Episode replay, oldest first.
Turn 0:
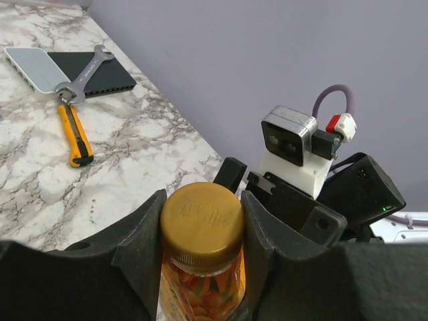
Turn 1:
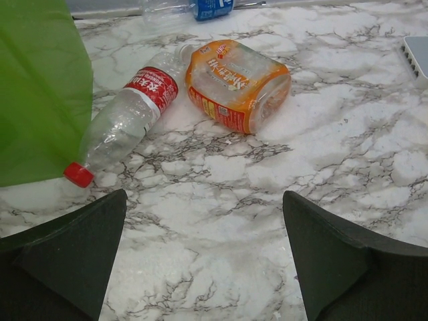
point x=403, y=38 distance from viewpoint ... 45.7 cm.
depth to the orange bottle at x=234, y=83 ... 36.9 cm.
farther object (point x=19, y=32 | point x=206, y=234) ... Point x=206, y=234.
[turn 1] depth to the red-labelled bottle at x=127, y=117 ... 33.4 cm.
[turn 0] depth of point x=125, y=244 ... 7.7 cm.
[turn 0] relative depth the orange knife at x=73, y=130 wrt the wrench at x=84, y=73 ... -7.2 cm.
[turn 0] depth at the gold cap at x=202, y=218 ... 11.8 cm.
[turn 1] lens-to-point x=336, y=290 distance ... 8.5 cm.
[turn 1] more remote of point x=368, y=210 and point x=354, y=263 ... Point x=368, y=210.
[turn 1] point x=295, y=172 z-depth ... 35.8 cm.
